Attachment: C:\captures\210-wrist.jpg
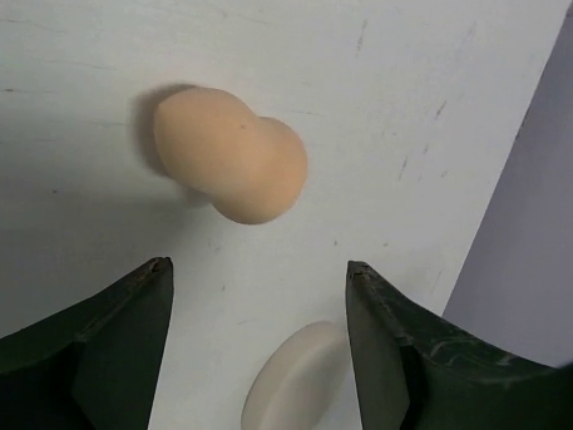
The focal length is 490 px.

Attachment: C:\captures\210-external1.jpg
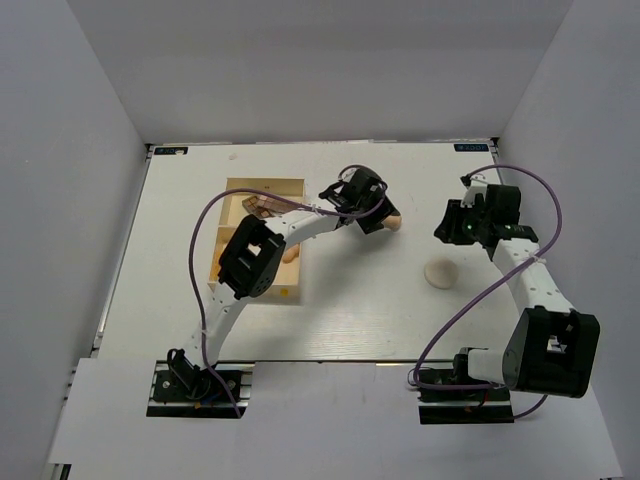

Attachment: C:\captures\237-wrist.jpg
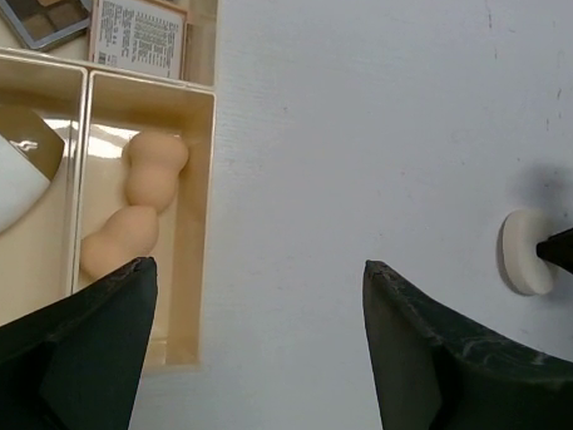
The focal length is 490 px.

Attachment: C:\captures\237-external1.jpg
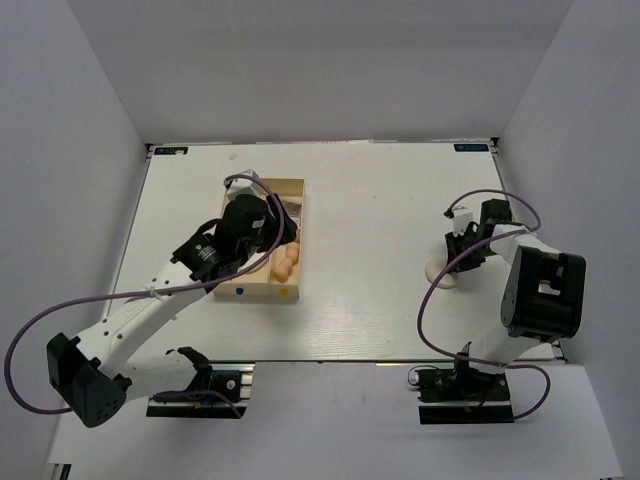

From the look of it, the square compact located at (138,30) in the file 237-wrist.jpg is 0.33 m from the camera.
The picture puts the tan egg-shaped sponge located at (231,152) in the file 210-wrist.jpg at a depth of 0.15 m.
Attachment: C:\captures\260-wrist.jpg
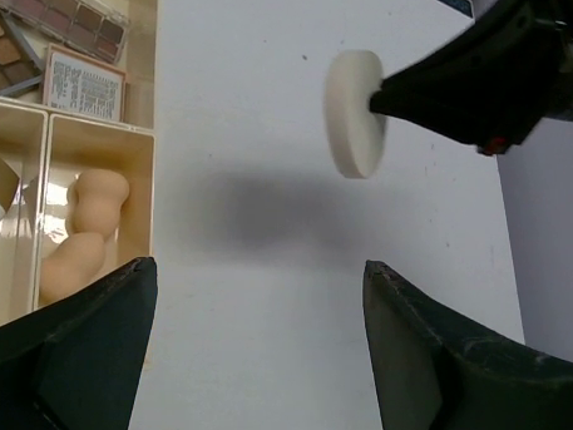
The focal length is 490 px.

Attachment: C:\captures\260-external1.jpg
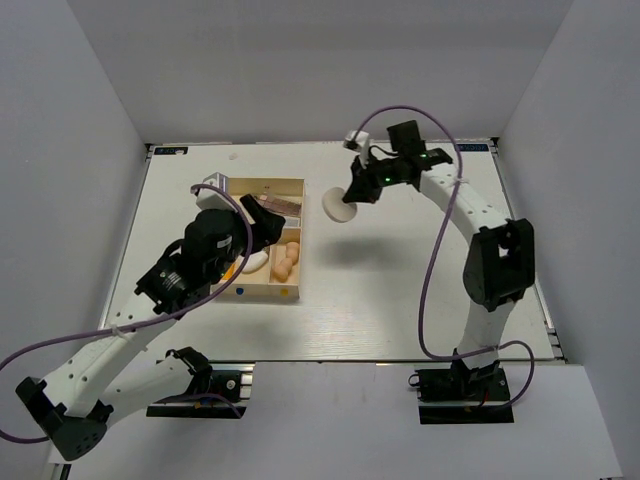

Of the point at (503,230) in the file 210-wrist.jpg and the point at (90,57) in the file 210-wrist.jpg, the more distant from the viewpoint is the point at (503,230) in the file 210-wrist.jpg.
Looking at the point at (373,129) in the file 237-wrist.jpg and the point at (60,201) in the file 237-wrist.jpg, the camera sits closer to the point at (60,201) in the file 237-wrist.jpg.
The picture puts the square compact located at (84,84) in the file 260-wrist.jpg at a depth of 0.38 m.
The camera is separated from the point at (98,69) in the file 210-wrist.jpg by 0.14 m.
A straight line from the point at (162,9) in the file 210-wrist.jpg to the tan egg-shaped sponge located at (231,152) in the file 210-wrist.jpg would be 0.05 m long.
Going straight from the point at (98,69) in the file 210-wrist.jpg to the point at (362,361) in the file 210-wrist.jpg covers 0.11 m.
